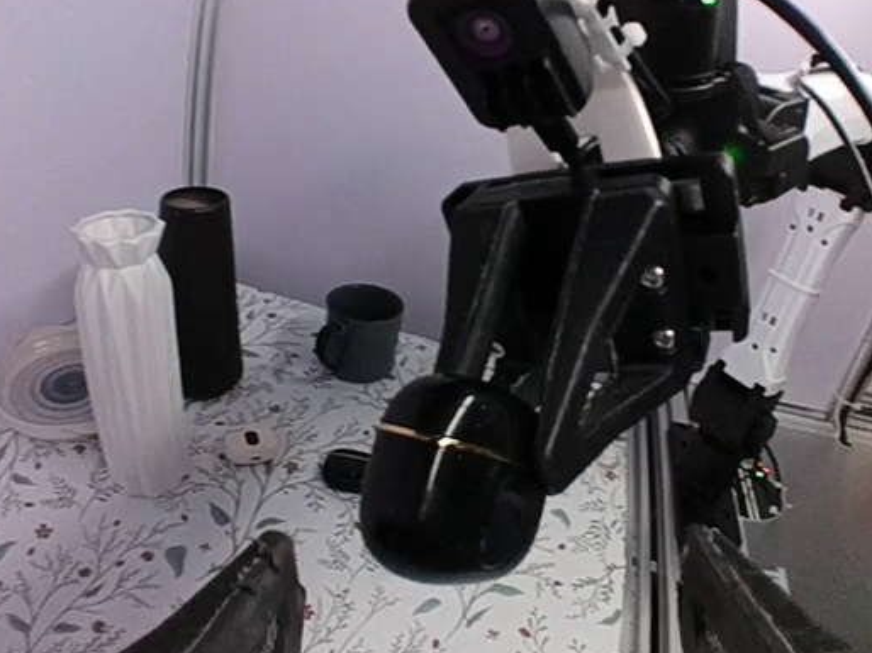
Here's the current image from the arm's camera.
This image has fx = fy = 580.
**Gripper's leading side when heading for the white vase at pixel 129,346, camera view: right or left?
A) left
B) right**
A

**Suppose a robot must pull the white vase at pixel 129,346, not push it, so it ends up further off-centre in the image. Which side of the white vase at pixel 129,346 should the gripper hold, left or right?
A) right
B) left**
B

